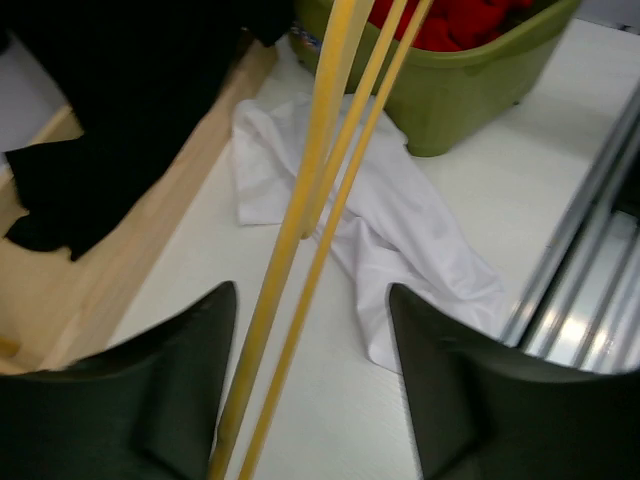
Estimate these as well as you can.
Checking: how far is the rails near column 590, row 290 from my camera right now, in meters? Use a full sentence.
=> The camera sees the rails near column 590, row 290 at a depth of 0.410 m.
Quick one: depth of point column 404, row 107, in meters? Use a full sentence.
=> Relative to the camera, point column 404, row 107 sits at a depth of 0.445 m.
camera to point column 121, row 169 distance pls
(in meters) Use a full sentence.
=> Seen from the camera, point column 121, row 169 lies at a depth of 0.516 m.
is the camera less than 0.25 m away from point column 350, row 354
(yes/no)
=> no
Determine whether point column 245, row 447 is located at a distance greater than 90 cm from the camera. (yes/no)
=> no
